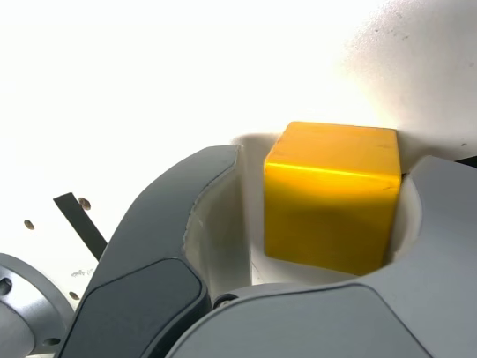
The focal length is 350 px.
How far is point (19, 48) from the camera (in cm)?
17.1
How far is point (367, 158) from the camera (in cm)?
10.5
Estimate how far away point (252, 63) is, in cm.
13.6
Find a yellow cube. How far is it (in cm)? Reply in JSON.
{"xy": [331, 193], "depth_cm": 10.1}
